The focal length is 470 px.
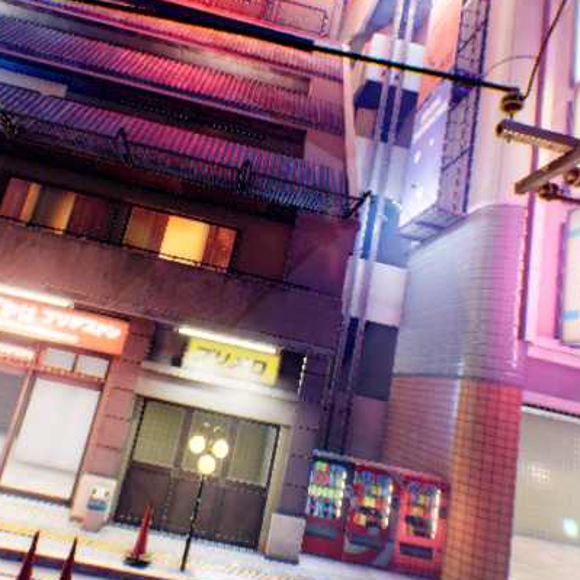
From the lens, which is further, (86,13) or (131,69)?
(86,13)

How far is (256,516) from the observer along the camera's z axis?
10.2m

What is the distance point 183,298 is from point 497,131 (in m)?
7.36

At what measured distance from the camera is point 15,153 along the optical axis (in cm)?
1040

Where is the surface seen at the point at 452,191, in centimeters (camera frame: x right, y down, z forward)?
(495, -309, 1451)

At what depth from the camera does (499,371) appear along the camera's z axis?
11426 millimetres

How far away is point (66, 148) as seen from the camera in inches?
375

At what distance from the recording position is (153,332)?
33.4 feet

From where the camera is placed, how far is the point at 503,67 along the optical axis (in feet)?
43.7

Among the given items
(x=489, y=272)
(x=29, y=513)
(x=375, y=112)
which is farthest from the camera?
(x=375, y=112)

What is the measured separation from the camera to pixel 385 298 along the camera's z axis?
16510 millimetres

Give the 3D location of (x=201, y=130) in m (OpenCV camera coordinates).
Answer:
(-2.66, -4.78, 13.38)

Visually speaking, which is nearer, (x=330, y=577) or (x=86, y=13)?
(x=330, y=577)

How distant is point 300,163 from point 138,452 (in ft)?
28.7

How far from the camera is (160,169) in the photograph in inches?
391

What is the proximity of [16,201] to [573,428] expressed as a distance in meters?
21.3

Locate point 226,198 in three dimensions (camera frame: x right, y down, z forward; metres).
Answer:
(-1.53, -2.17, 10.70)

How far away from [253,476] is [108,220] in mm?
7857

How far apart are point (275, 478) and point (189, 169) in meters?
6.83

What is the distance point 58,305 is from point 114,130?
13.9 feet

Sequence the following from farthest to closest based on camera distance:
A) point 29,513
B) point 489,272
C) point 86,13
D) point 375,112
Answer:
1. point 375,112
2. point 86,13
3. point 489,272
4. point 29,513

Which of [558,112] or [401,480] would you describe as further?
[558,112]

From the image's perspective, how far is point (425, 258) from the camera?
15469mm
